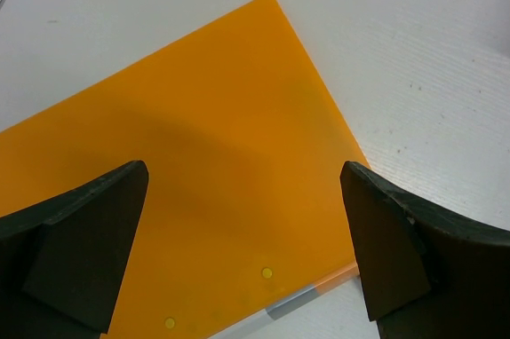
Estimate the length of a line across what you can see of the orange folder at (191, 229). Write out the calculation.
Actual size ≈ 22.7 cm
Opposite edges: (111, 75), (239, 319)
Size in the image = √((239 − 111)² + (319 − 75)²) = 276 px
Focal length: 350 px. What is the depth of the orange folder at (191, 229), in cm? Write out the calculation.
Distance = focal length × actual size / size in the image = 350 × 22.7 / 276 = 28.8 cm
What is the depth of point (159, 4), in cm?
31.5
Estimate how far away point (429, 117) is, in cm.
29.8
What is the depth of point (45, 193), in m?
0.292
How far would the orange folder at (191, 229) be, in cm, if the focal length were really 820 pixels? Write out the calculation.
Distance = focal length × actual size / size in the image = 820 × 22.7 / 276 = 67.4 cm
